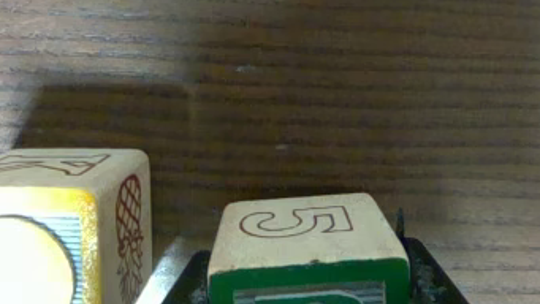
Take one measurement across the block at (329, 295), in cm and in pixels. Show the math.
True size ≈ 2.9 cm
Edge pixels: (210, 297), (408, 294)
Size in pixels = √((408 − 210)² + (297 − 294)²) = 198 px
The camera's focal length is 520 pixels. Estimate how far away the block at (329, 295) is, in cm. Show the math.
Distance from the camera = focal length × true size / size in pixels = 520 × 2.9 / 198 = 7.6 cm
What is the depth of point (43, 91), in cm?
10.5
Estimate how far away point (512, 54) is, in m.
0.106
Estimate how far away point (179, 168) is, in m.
0.107
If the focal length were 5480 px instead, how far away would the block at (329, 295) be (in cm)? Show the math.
Distance from the camera = focal length × true size / size in pixels = 5480 × 2.9 / 198 = 80.3 cm
